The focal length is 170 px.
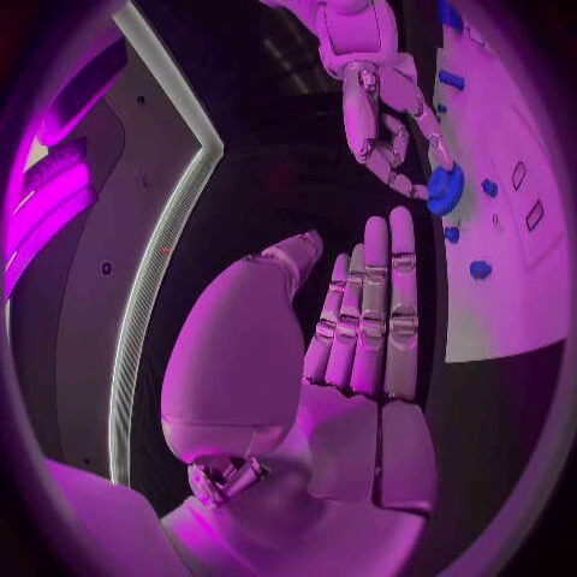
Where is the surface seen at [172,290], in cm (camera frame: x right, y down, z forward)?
(-87.0, 1.6, 98.9)

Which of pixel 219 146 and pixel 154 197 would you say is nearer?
pixel 154 197

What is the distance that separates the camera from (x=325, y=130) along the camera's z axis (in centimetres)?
114.4

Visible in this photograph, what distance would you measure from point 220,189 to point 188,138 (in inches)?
27.73

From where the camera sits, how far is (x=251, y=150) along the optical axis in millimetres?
1358

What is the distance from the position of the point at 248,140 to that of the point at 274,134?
0.347m

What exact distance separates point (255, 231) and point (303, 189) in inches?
14.84

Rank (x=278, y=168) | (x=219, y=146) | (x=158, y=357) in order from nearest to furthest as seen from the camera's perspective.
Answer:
(x=158, y=357)
(x=278, y=168)
(x=219, y=146)

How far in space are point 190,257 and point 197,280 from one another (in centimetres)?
21.2

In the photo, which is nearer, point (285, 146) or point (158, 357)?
point (158, 357)

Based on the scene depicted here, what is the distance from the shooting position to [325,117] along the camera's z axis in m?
1.227

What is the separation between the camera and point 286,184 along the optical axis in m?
1.033

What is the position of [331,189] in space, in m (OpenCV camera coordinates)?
(0.237, -0.483, 0.914)

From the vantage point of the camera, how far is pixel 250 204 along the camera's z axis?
106.4cm

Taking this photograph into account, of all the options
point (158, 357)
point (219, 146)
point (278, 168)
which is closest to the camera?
point (158, 357)

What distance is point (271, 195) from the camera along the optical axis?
1041 millimetres

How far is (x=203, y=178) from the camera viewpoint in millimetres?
1373

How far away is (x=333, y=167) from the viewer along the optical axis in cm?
96.8

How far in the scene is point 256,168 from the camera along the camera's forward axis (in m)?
1.208

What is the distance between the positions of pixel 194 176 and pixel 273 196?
3.143 feet

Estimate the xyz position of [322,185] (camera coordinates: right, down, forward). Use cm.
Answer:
(19.0, -51.5, 94.1)

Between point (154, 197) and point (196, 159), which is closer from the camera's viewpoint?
point (154, 197)

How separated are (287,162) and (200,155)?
1.030 m
